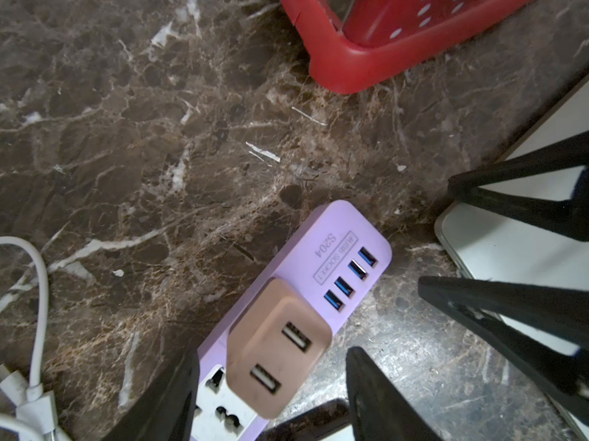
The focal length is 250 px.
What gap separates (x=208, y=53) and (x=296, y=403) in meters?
0.231

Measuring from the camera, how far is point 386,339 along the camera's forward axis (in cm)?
18.3

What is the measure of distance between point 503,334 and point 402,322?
64 millimetres

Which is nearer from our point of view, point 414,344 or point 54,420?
point 54,420

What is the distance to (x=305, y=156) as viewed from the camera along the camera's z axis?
178 mm

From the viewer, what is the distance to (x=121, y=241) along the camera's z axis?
147 millimetres

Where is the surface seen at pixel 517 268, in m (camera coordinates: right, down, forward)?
(0.157, 0.032, 0.193)

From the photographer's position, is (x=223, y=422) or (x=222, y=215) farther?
(x=222, y=215)

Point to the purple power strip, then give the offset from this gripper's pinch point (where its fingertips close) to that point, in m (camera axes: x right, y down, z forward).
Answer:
(340, 245), offset (0.036, -0.037, 0.052)

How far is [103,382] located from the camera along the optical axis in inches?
5.50

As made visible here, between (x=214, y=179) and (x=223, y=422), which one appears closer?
(x=223, y=422)

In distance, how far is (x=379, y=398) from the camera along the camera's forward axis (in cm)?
7.1

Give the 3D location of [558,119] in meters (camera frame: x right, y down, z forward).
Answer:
(0.199, -0.072, 0.209)

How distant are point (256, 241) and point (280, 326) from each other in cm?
8.1

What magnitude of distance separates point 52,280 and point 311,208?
6.68 inches

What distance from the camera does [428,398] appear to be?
18.7 centimetres

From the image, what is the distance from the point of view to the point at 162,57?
15.9cm

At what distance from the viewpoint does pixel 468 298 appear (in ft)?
0.400

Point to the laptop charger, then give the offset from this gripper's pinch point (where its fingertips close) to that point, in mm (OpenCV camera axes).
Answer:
[276,351], offset (3, -5, -5)
